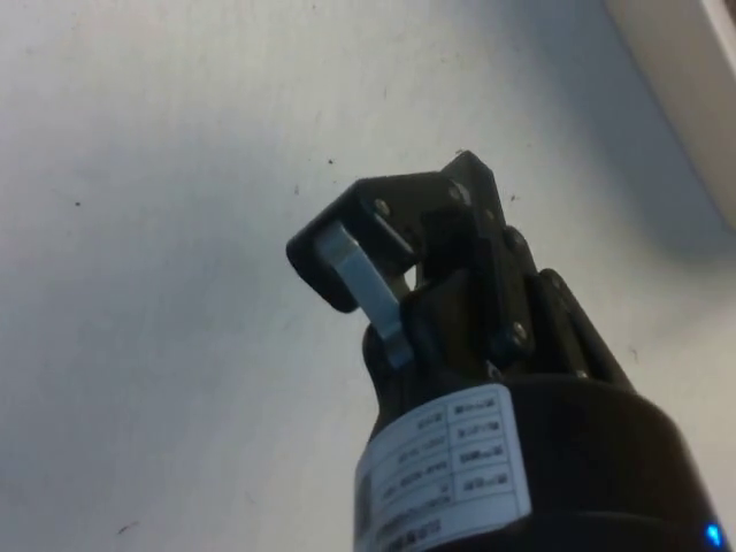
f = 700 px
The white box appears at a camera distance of 31.7 cm.
